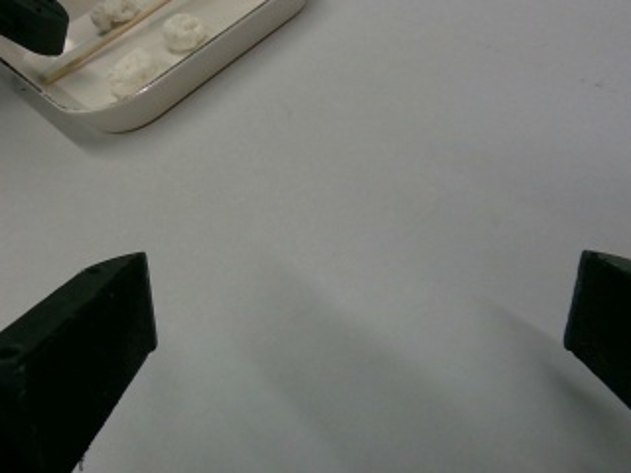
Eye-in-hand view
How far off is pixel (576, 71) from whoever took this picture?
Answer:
about 6.4 in
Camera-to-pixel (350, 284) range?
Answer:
about 5.0 in
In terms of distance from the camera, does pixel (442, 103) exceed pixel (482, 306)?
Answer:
yep
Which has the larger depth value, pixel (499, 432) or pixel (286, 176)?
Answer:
pixel (286, 176)
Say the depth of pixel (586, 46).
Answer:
about 6.7 in
